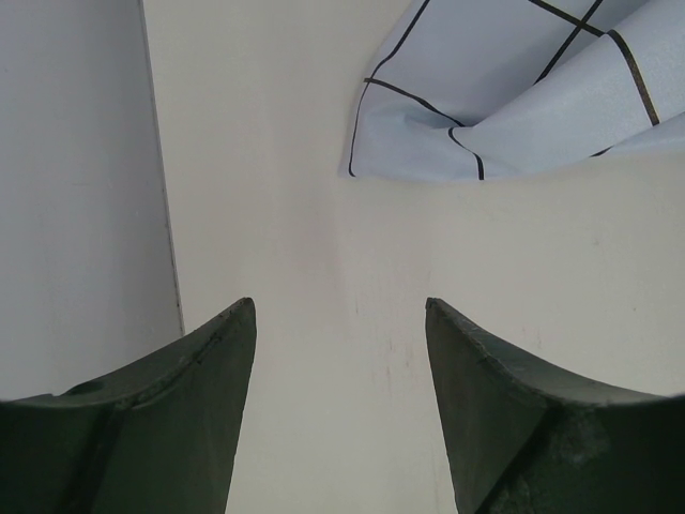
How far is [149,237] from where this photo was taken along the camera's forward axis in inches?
16.93

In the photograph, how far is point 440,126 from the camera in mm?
240

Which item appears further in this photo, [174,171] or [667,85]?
[174,171]

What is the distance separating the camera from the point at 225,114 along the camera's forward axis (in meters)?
0.331

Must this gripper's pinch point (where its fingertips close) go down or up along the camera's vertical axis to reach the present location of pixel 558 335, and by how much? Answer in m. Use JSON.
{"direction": "down", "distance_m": 0.024}

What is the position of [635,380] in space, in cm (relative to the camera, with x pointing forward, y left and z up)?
(20.8, -14.7, -6.2)

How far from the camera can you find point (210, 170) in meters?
0.345

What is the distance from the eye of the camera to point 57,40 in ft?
1.204

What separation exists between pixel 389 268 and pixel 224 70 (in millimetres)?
208

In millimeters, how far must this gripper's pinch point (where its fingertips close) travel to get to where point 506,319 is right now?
130

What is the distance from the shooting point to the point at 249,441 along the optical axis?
1.136 ft

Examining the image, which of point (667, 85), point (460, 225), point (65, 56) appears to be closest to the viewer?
point (667, 85)

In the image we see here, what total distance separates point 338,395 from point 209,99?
256 millimetres

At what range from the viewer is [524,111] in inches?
7.88

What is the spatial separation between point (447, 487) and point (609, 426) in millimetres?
253

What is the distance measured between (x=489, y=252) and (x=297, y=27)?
20.5 cm

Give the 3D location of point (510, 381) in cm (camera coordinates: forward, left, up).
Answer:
(7.7, -3.1, -2.3)

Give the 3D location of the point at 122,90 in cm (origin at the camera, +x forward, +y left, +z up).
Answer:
(41.7, 22.5, 16.9)

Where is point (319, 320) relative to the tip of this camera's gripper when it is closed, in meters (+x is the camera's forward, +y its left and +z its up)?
(0.152, 0.017, -0.027)

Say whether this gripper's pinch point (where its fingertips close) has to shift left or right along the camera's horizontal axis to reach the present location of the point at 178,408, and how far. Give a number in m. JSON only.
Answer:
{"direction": "left", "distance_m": 0.030}

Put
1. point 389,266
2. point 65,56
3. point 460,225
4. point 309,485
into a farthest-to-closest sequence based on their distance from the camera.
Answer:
point 65,56 > point 309,485 > point 389,266 > point 460,225

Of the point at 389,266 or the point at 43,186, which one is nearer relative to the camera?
the point at 389,266

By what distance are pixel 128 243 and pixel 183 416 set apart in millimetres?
378

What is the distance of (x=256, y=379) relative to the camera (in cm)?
33.7

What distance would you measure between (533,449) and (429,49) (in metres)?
0.237

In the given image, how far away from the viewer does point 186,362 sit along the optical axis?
89 mm

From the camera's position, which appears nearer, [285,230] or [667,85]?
[667,85]
